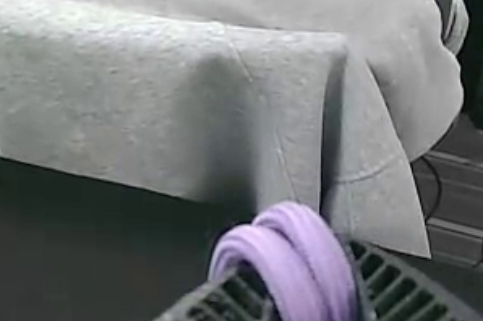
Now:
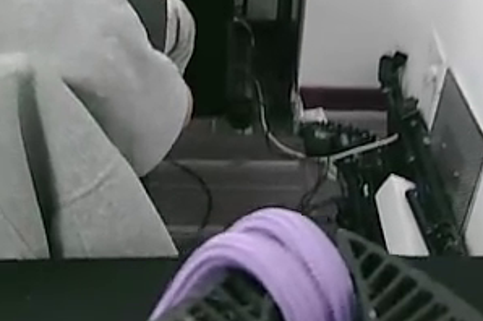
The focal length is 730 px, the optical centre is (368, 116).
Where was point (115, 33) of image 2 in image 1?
[418, 25]
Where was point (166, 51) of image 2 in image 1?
[438, 44]
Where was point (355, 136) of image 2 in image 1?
out of view
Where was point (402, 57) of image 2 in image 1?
out of view
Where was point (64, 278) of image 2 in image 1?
hidden
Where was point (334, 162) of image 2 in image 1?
out of view
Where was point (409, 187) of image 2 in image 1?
out of view
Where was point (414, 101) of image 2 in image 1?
out of view
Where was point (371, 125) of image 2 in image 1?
out of view
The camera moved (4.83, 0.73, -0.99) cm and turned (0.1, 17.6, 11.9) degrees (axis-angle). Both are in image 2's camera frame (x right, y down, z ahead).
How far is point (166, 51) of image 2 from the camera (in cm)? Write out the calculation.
Match in image 1: (438, 44)
Lens distortion: small
Without the rotation = (438, 44) rotated by (-0.1, -17.6, -11.9) degrees = (196, 54)
Shift in x = 196 - 166 = 30 px
Pixels from centre = 196 - 368 = -172 px
Depth = (focal length * move right - pixels from centre * move ahead) / shift = (730 * 4.83 - (-172) * (-0.99)) / 30 = (3525.9 - 170.28) / 30 = 3355.62 / 30 = 111.9 cm
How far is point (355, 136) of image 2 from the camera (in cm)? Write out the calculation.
Match in image 1: out of view, so can't triangulate
Depth by eye ≈ 188.4 cm
